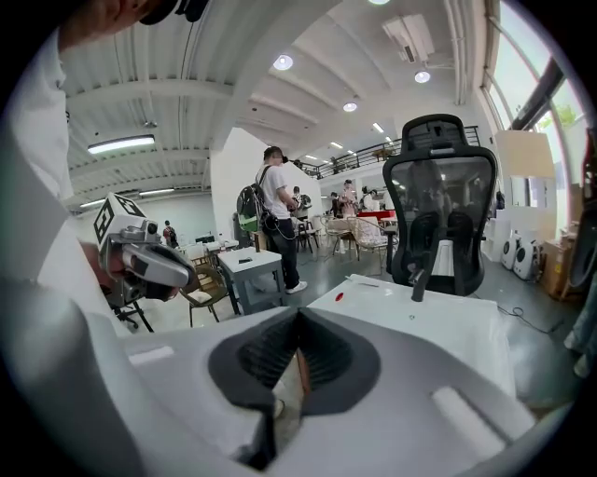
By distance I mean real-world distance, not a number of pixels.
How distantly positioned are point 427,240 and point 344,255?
6.646 ft

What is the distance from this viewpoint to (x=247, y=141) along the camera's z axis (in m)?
3.051

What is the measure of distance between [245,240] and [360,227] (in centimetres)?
241.3

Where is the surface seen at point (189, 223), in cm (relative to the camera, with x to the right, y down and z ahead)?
(-389.4, -52.8, 425.8)

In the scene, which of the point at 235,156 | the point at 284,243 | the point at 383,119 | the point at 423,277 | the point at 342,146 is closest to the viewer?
the point at 423,277

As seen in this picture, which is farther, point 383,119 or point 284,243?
point 383,119

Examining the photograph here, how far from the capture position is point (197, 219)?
173.08 inches

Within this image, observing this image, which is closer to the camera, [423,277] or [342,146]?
[423,277]

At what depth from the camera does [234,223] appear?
2968 millimetres

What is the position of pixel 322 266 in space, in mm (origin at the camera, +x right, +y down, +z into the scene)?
(351, 448, 2129)

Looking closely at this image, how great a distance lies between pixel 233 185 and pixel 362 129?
531.0 cm

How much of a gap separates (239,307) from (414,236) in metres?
1.848

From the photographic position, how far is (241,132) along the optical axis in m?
2.889

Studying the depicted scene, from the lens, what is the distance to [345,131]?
489.2 cm

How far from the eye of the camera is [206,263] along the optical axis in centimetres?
191.0

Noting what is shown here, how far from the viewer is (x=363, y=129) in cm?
446.7

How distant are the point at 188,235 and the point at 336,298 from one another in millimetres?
5543

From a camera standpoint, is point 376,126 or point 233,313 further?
point 376,126

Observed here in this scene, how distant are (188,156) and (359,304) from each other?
384.3 cm

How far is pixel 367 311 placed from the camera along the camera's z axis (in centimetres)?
39.9

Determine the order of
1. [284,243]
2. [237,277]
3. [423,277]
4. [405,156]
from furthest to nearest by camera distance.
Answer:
1. [284,243]
2. [237,277]
3. [405,156]
4. [423,277]

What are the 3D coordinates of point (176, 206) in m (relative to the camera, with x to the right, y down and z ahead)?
(-4.292, -1.108, 3.954)

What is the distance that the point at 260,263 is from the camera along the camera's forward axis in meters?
1.070
